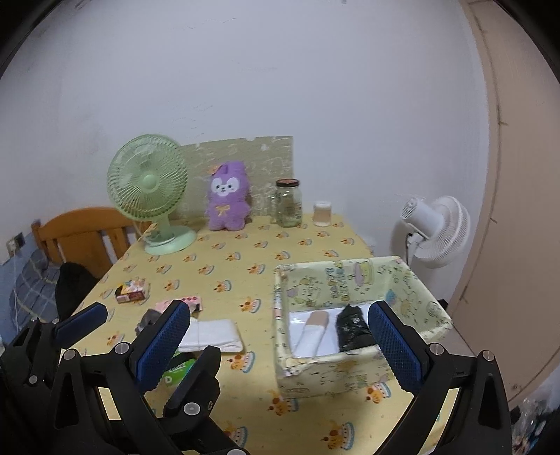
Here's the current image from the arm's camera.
In the real world, how wide is the purple plush toy at [228, 201]? -> Approx. 0.130 meters.
what is distance of the patterned fabric box at [354, 381] to the camera -> Approx. 0.194 meters.
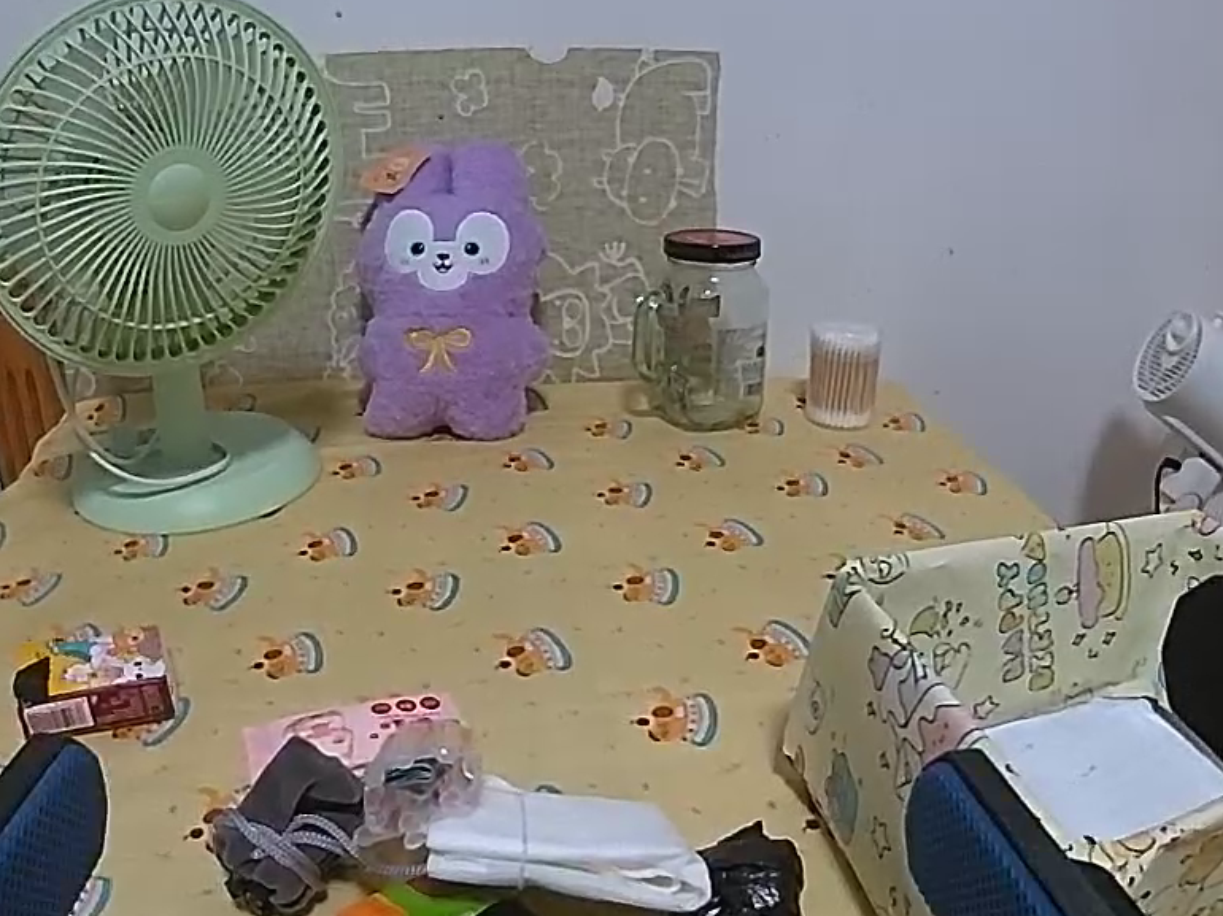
what is distance of the purple plush toy at [450, 296] to the camera -> Approx. 0.700 meters.
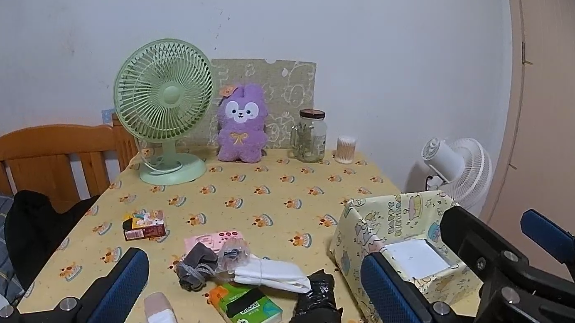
what is distance of the purple plush rabbit at [242, 125] to the camera -> Approx. 0.683 meters.
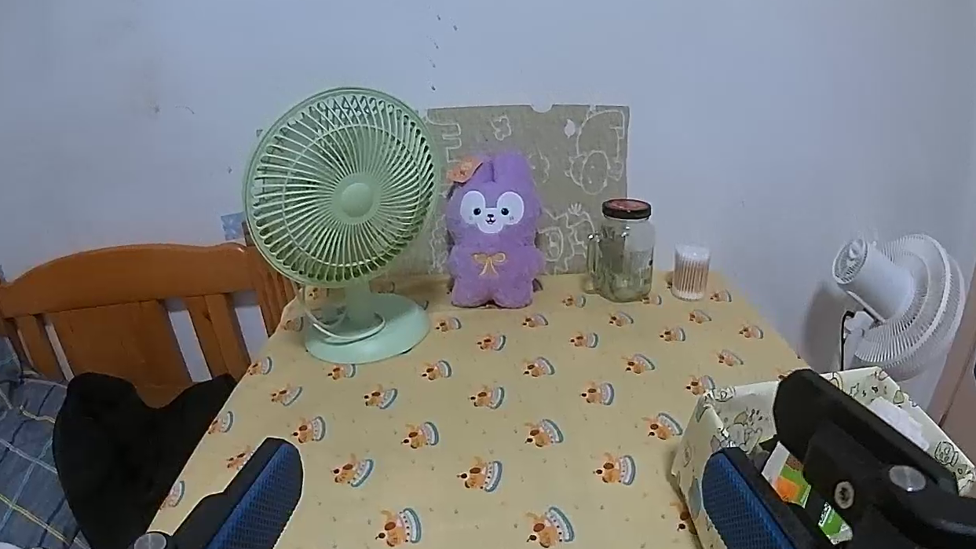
what is distance of the plush at [495, 247] to the camera -> Approx. 0.683 meters.
